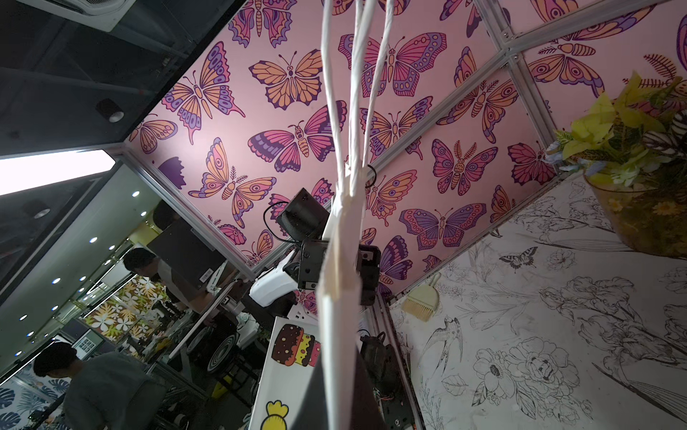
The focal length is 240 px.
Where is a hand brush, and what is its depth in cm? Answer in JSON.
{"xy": [420, 303], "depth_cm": 76.2}
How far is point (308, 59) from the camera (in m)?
0.682
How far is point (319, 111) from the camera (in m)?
0.723
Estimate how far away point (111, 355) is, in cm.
204.9
